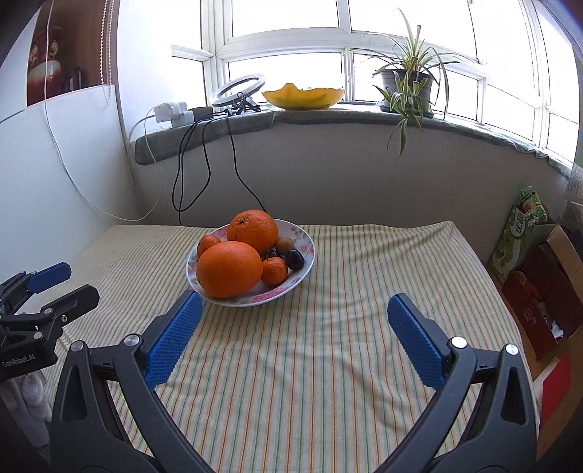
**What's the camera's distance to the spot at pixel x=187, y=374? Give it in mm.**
177 mm

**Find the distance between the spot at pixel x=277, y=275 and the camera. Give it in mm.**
263 mm

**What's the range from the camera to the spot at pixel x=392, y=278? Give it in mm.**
278 mm

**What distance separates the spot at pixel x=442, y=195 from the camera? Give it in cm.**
47.9 cm

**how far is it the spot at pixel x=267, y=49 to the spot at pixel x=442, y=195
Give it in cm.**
108.1 cm

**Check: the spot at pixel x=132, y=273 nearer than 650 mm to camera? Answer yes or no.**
Yes

